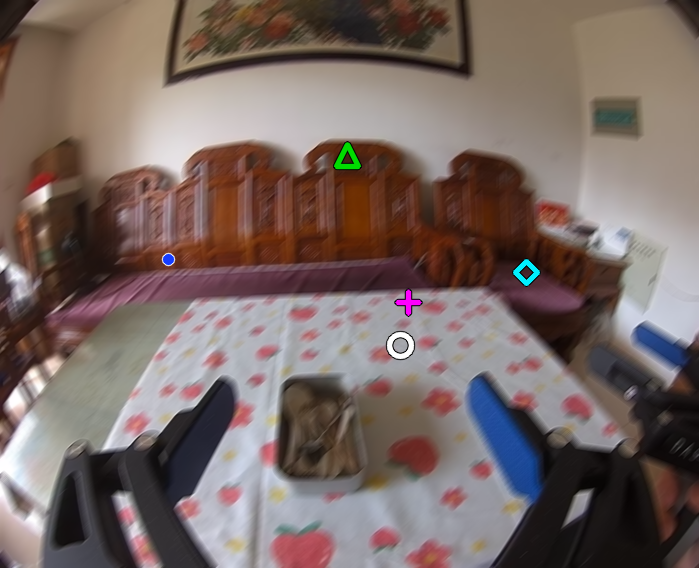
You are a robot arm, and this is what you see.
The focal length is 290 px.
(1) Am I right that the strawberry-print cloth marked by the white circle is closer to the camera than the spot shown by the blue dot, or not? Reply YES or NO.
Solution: YES
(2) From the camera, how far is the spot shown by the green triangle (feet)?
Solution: 4.7
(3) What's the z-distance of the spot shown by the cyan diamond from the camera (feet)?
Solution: 4.6
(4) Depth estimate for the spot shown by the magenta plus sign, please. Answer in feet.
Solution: 2.8
